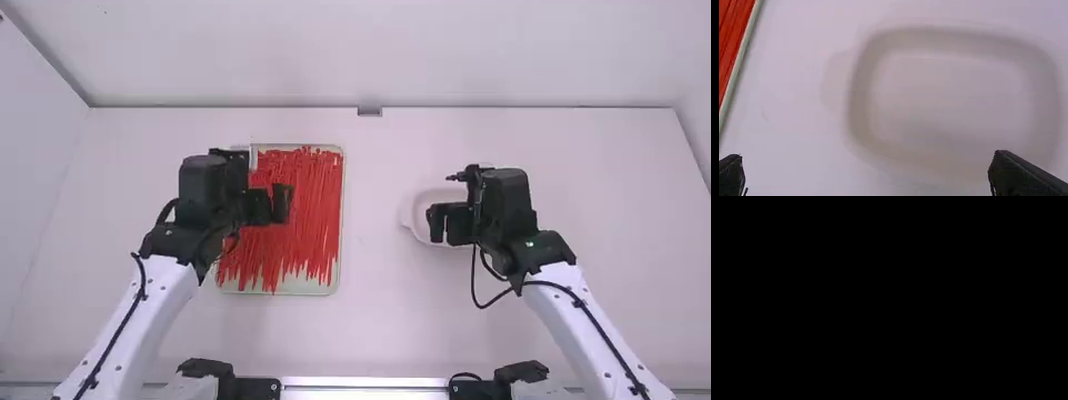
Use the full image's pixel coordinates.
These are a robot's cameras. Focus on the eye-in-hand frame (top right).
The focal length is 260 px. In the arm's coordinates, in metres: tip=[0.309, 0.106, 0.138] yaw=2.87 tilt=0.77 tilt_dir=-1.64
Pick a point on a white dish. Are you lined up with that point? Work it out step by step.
White dish: pixel (951, 103)
Where the gripper would land if lowered vertically: (902, 158)
Offset right in the picture ≈ 0.050 m
Offset up in the picture ≈ 0.054 m
Picture right, in the arm's axes = (cos(yaw), sin(yaw)) = (cos(2.87), sin(2.87)) = (-0.963, 0.268)
Picture up, in the arm's axes = (-sin(yaw), cos(yaw)) = (-0.268, -0.963)
Move = offset right · picture right + offset up · picture up = 0.050 · (-0.963, 0.268) + 0.054 · (-0.268, -0.963) = (-0.063, -0.039) m
New position = tip + move = (0.309, 0.106) + (-0.063, -0.039) = (0.246, 0.067) m
Distance to move = √((-0.063)² + (-0.039)²) = 0.074 m
Lined up (within 0.02 m)? 0.074 ≥ 0.02, so no
